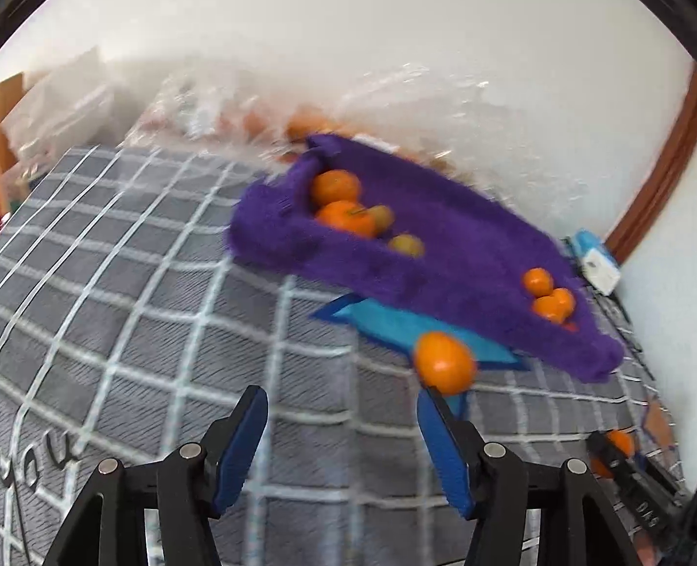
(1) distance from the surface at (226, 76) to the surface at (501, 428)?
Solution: 43.7 cm
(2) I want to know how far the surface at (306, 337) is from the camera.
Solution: 16.2 cm
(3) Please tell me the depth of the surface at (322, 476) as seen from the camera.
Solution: 10.8 cm
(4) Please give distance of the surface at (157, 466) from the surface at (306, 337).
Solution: 10.8 cm
